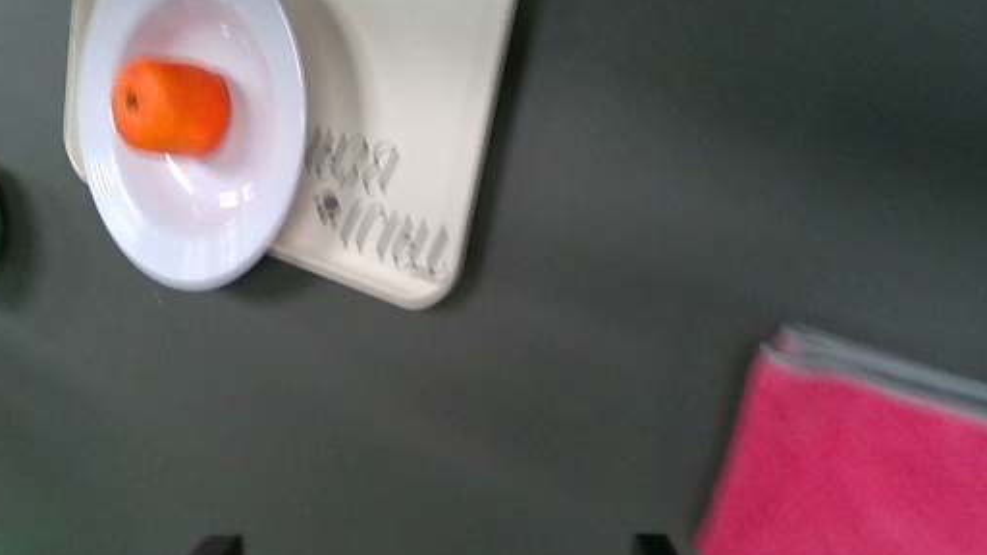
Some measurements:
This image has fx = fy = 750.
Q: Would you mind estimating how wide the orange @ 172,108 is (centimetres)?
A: Approximately 7.1 centimetres
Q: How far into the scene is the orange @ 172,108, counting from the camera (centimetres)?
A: Approximately 46.4 centimetres
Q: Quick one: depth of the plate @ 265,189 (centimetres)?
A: Approximately 48.8 centimetres
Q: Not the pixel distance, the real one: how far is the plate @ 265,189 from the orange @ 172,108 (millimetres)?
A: Approximately 74 millimetres
